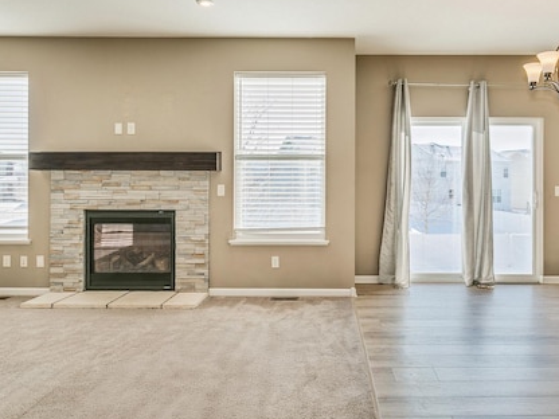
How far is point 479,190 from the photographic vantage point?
5457 millimetres

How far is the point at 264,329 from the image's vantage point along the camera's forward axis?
409 cm

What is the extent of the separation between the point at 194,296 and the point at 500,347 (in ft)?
10.1

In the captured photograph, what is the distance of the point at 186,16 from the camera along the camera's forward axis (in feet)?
14.9

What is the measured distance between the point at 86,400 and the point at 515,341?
298cm

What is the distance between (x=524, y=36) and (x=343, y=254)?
3.05 meters

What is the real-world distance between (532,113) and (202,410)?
16.5 ft

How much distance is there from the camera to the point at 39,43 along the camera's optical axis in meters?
5.44

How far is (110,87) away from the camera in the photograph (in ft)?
17.6

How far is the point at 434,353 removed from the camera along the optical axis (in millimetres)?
3368

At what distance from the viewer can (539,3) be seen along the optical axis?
3780 millimetres

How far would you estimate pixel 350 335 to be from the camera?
3.86m

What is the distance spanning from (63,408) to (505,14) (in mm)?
4521

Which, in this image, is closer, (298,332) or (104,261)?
(298,332)

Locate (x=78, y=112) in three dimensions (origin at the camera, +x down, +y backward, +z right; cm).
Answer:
(-107, -542, -217)

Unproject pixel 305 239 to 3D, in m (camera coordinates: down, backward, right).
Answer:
(0.33, -5.20, 0.30)

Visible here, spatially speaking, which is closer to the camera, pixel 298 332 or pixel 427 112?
pixel 298 332

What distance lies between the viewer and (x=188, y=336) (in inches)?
157

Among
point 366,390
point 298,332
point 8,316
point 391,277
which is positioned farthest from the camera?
point 391,277

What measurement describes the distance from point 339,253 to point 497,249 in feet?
6.85

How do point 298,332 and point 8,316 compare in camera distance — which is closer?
point 298,332

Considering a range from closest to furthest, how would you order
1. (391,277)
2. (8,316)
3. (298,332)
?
(298,332) < (8,316) < (391,277)

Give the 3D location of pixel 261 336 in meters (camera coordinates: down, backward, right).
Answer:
(1.01, -3.91, -0.13)
